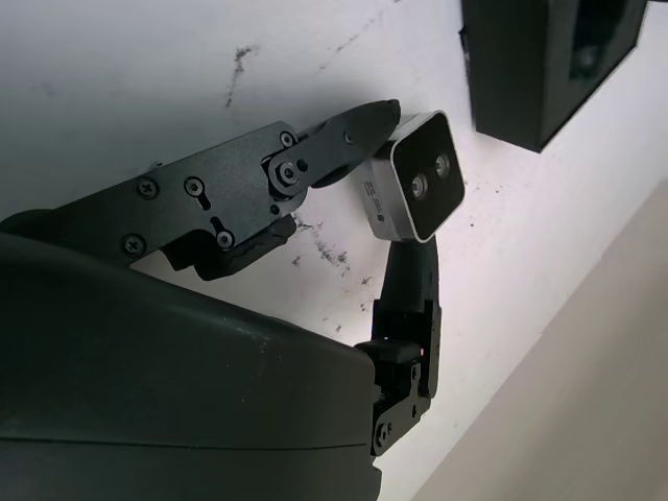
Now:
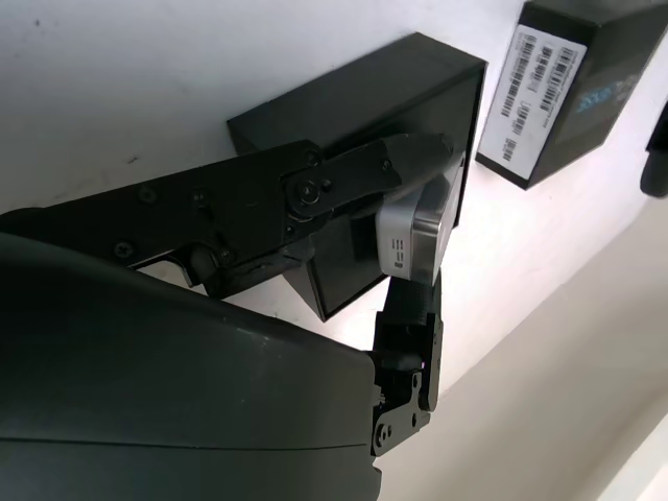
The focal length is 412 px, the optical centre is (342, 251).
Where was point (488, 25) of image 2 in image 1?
out of view
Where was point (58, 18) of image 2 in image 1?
out of view
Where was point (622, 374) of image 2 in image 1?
out of view
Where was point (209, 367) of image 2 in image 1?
on the gripper
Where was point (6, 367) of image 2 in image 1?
on the gripper
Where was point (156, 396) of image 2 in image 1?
on the gripper
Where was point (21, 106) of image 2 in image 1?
out of view
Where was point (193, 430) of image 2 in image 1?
on the gripper
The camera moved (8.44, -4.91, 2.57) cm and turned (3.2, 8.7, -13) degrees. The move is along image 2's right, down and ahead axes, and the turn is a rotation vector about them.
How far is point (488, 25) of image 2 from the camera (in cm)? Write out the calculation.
Match in image 1: out of view, so can't triangulate
Depth ≈ 19.2 cm
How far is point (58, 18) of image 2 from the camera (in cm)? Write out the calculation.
Match in image 1: out of view, so can't triangulate
Depth ≈ 9.9 cm
